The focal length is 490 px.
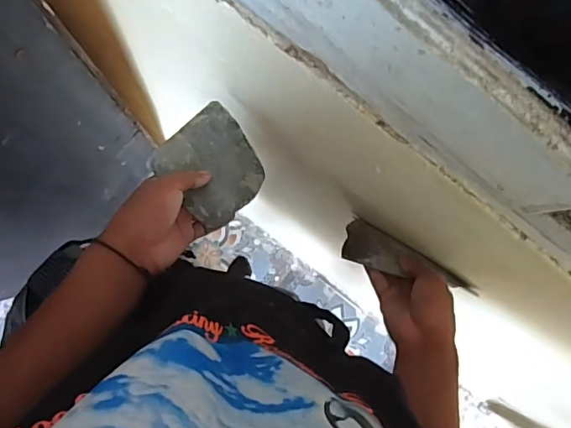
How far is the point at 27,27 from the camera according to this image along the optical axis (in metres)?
0.434

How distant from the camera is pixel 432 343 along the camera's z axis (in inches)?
18.64

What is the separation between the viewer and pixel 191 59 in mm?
500

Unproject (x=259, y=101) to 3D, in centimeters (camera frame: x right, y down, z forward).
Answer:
(-2.6, -11.2, 49.0)

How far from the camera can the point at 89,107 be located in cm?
67.7

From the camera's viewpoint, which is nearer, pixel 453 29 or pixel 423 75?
pixel 453 29

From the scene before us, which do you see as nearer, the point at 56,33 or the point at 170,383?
the point at 170,383

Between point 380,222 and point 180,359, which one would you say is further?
point 380,222

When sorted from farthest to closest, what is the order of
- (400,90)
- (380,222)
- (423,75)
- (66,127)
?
(66,127) → (380,222) → (400,90) → (423,75)

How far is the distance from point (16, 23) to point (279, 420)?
15.08 inches

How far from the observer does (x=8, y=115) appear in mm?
518

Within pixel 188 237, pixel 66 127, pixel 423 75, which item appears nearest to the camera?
pixel 423 75

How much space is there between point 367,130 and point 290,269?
104.0 cm

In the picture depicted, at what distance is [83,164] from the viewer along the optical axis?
81.4 centimetres

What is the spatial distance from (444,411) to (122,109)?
64.1 centimetres

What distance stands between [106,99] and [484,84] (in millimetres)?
604

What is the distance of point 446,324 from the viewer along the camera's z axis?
484 mm

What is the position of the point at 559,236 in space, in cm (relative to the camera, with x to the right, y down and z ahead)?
(18.1, 1.5, 32.5)

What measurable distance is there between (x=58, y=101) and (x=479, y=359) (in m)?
1.256

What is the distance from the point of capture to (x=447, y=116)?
10.68 inches

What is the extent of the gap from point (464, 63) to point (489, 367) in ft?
4.249

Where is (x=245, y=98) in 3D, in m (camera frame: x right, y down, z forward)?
(-0.041, -0.119, 0.509)

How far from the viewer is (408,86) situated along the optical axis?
0.271m
